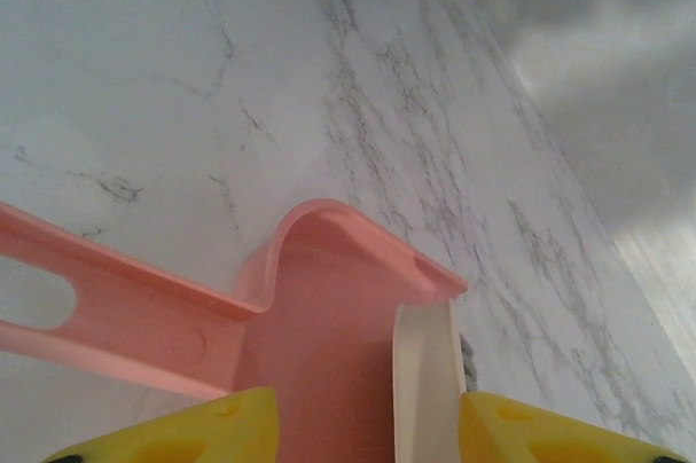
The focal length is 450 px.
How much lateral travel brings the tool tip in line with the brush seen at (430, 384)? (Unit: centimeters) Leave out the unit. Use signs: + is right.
2.1
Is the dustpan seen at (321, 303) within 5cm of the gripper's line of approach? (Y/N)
Y
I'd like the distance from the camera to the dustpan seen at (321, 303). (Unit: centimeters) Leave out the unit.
18.9
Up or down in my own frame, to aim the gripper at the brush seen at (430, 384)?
down
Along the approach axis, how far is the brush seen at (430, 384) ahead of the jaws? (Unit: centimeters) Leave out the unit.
5.0
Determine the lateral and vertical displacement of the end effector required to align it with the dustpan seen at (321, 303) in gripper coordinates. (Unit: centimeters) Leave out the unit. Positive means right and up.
(-2.0, -3.2)
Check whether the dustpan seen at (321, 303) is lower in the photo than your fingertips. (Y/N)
N
